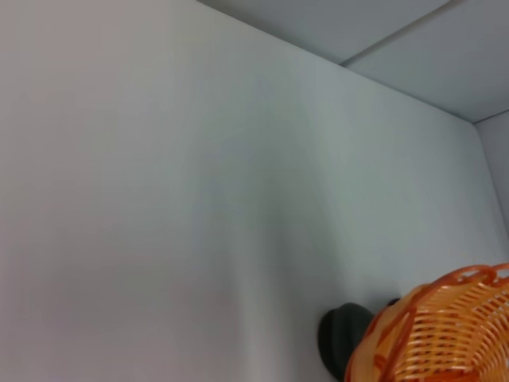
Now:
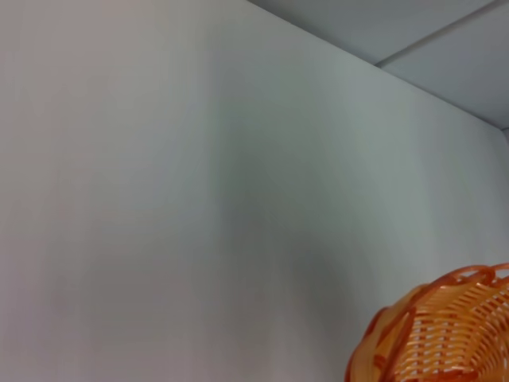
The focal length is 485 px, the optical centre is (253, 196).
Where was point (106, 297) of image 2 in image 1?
[49, 320]
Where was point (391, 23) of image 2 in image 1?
[353, 23]
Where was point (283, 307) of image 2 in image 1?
[243, 318]
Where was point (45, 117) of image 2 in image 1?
out of view
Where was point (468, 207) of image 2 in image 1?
[438, 204]
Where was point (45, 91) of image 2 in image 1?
out of view
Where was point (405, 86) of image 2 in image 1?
[372, 85]
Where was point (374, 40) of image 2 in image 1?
[338, 40]
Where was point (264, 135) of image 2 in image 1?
[222, 143]
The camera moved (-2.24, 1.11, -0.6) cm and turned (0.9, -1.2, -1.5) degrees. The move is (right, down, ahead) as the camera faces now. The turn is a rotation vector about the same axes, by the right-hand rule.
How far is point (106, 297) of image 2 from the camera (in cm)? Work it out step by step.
Match in image 1: (49, 320)
Lens distortion: small
Corrected for the turn = (49, 320) rotated by (-0.9, 1.2, 1.5) degrees = (57, 322)
Disparity in x = 57 − 106 = -49 px
Pixels from centre = 57 − 253 = -196 px
Depth = (focal length × move right − pixels from centre × move ahead) ÷ disparity = (485 × (-2.24) − (-196) × (-0.6)) ÷ (-49) = (-1086.4 − 117.6) ÷ (-49) = -1204 ÷ (-49) = 24.6 cm
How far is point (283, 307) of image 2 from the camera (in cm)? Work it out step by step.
Match in image 1: (243, 318)
Lens distortion: small
Corrected for the turn = (243, 318) rotated by (-0.9, 1.2, 1.5) degrees = (250, 326)
Disparity in x = 250 − 283 = -33 px
Pixels from centre = 250 − 253 = -3 px
Depth = (focal length × move right − pixels from centre × move ahead) ÷ disparity = (485 × (-2.24) − (-3) × (-0.6)) ÷ (-33) = (-1086.4 − 1.8) ÷ (-33) = -1088.2 ÷ (-33) = 33.0 cm
